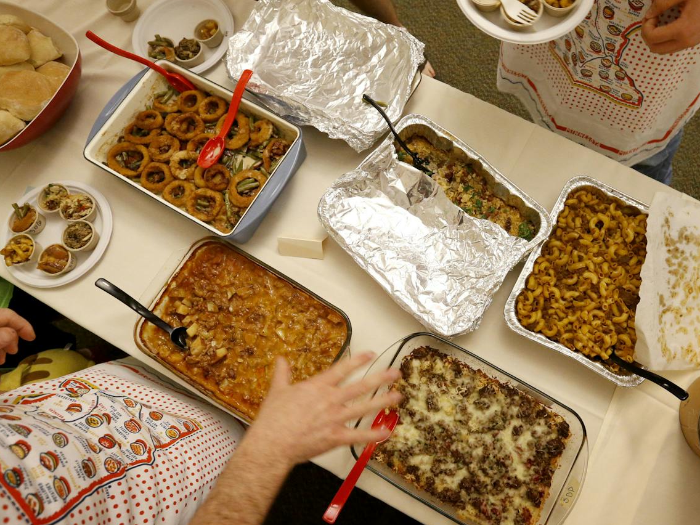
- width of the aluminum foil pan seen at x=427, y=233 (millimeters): 285
